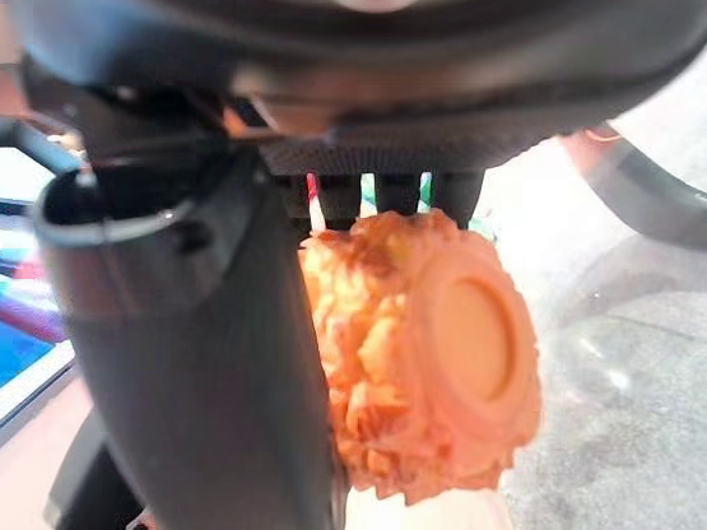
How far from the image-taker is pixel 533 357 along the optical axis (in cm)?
10.5

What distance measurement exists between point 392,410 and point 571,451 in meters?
0.476

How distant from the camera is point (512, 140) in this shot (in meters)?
0.061

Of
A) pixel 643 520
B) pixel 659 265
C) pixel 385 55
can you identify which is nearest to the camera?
pixel 385 55

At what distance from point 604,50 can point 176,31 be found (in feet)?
0.164

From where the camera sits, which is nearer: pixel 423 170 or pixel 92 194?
pixel 92 194

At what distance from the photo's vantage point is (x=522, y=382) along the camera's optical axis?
0.328 ft

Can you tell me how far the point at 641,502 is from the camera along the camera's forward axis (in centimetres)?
36.4

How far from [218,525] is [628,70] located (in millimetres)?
90

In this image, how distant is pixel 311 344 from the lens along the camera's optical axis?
0.217 feet

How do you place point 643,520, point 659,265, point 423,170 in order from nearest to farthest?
point 423,170, point 643,520, point 659,265

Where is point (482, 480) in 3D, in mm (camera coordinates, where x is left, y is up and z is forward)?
(-32, -54, 93)

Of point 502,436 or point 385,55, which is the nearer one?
point 385,55

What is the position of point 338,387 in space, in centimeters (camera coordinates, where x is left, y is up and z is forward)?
(0.3, -2.8, 8.7)

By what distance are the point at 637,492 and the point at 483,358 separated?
16.72 inches

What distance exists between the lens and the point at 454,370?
88mm

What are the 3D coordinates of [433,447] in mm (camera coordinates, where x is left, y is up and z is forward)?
(-19, -42, 87)

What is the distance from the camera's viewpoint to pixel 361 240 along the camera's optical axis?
0.333ft

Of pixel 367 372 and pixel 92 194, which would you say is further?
pixel 367 372

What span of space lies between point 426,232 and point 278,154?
0.048 meters

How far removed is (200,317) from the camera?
48mm

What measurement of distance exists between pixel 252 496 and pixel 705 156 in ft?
2.285

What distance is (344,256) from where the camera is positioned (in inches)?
3.93
